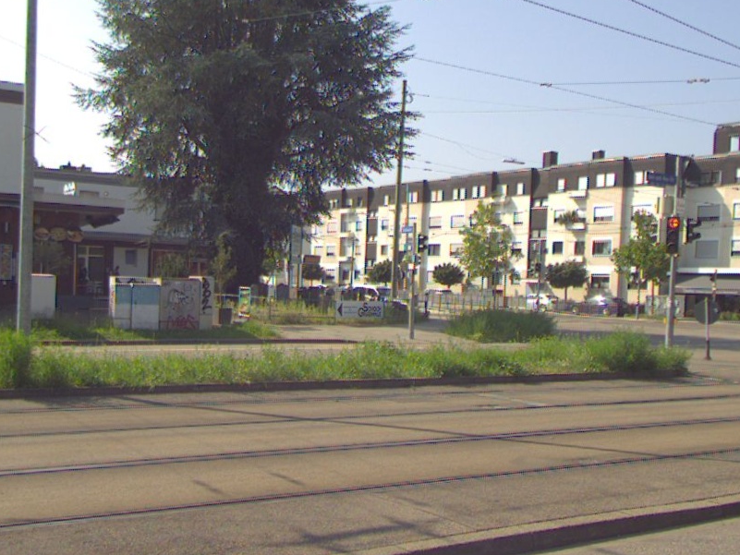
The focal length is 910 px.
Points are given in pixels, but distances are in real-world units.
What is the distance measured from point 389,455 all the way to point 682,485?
2369mm

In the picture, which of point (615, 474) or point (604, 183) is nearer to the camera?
point (615, 474)

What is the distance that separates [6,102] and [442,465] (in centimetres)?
2344

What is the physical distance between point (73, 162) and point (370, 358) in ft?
160

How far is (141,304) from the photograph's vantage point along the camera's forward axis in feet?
77.3

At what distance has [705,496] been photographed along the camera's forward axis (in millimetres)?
7070

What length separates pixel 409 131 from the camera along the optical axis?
4340 centimetres

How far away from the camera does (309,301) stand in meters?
33.1

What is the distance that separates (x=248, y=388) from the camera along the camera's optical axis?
471 inches

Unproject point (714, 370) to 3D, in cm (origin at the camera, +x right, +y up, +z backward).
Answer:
(661, -177, -1868)

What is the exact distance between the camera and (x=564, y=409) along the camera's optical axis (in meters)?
11.7

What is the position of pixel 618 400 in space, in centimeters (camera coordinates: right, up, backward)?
(334, -162, -1296)

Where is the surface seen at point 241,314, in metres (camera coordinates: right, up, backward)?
(-3.71, -1.02, -25.69)

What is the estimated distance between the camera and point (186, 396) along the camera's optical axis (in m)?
11.1

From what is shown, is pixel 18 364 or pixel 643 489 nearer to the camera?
pixel 643 489

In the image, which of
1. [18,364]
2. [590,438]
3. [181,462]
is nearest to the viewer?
[181,462]

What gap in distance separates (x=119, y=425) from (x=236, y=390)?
3.21m

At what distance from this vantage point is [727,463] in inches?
337

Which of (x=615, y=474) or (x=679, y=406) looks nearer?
(x=615, y=474)

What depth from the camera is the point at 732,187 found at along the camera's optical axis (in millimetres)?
75669

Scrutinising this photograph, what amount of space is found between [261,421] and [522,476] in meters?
3.06

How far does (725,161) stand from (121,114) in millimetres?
52668

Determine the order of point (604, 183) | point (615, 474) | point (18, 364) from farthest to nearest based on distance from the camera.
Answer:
1. point (604, 183)
2. point (18, 364)
3. point (615, 474)
